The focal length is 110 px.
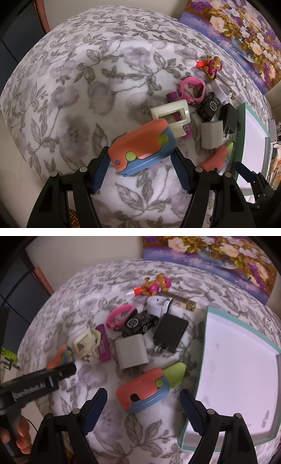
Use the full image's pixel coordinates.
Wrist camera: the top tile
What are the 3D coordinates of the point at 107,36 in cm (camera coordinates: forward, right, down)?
(21.0, -8.6, -22.2)

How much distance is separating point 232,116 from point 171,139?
166 mm

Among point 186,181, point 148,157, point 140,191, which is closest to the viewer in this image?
point 186,181

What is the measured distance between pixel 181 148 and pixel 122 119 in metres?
0.10

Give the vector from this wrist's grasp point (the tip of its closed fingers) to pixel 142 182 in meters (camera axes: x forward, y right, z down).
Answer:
(0.008, 0.004, 0.056)

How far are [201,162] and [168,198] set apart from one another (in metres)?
0.08

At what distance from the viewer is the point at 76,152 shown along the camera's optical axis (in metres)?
0.14

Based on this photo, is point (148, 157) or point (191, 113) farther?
point (191, 113)

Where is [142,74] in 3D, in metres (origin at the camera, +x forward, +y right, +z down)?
(0.184, 0.004, -0.084)

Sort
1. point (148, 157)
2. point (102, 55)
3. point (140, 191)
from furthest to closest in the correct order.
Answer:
point (102, 55) → point (140, 191) → point (148, 157)

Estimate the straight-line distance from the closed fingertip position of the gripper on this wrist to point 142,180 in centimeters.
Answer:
5.3

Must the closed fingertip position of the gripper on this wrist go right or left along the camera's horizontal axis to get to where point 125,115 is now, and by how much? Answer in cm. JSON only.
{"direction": "left", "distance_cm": 2.1}

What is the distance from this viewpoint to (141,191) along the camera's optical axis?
0.13 meters

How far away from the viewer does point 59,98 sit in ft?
0.51

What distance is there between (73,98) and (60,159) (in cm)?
10.3

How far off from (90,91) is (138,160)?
0.14 m

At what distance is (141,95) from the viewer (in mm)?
173

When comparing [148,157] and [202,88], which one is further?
[202,88]

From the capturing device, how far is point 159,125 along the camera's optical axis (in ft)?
0.35

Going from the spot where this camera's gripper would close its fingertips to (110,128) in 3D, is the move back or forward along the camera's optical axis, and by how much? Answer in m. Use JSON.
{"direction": "forward", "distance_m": 0.023}

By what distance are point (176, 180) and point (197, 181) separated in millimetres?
98

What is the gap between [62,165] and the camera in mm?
128

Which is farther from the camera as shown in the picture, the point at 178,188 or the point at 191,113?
the point at 191,113

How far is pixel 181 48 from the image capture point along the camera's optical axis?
21.3 centimetres

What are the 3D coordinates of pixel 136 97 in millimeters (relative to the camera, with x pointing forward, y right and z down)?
(171, -6, -37)

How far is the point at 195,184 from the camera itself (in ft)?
0.19

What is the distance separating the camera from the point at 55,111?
148mm
